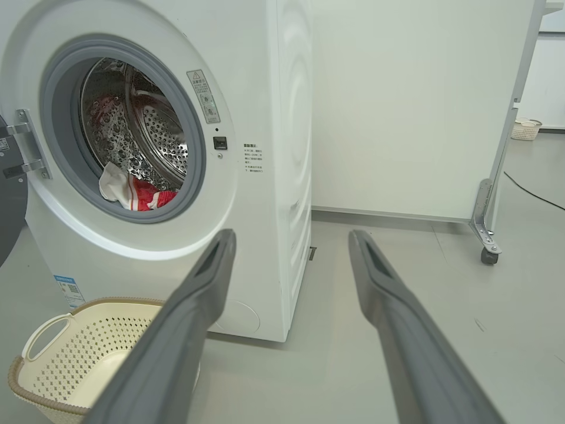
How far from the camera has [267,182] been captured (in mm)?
472

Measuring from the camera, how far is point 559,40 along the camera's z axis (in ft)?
7.842

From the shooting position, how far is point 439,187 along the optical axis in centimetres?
102.1

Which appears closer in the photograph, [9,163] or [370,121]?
[9,163]

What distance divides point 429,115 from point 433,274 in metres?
0.493

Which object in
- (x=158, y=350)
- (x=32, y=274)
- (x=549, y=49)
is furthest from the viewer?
(x=549, y=49)

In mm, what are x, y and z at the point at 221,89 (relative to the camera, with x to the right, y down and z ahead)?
(-86, -173, 424)

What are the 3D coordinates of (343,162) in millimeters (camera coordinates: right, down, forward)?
(215, -176, 1049)

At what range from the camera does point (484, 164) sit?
95.0 centimetres

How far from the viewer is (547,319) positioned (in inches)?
28.03

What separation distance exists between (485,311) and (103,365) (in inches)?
37.43

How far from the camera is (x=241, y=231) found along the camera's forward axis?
52.2 centimetres

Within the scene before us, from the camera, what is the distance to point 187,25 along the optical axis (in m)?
0.395

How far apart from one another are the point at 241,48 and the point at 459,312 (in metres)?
0.794

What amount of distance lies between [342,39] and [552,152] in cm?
214.9

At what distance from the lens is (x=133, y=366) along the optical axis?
6.0 centimetres

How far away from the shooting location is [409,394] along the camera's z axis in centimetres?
6.2

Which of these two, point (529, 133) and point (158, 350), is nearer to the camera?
point (158, 350)

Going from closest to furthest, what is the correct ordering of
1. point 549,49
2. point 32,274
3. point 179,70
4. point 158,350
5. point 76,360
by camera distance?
point 158,350
point 179,70
point 76,360
point 32,274
point 549,49

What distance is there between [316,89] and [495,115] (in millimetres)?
543

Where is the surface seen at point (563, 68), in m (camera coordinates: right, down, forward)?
(2.364, -1.212, 2.435)

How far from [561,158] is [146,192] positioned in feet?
8.533

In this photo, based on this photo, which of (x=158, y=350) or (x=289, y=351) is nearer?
(x=158, y=350)
